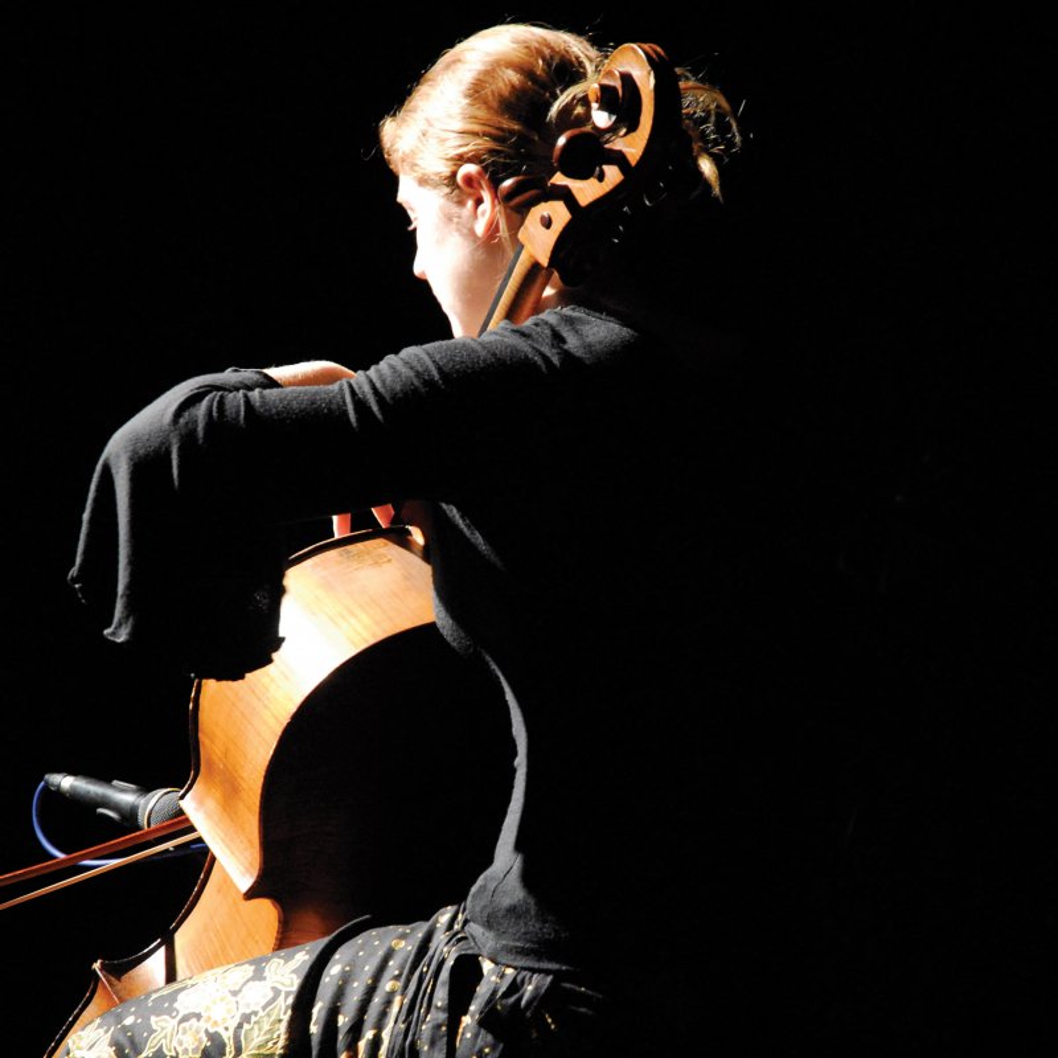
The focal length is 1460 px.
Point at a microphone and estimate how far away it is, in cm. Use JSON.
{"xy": [118, 799], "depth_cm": 132.7}
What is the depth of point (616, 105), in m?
0.75
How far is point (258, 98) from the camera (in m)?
1.37
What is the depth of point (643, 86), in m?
0.74
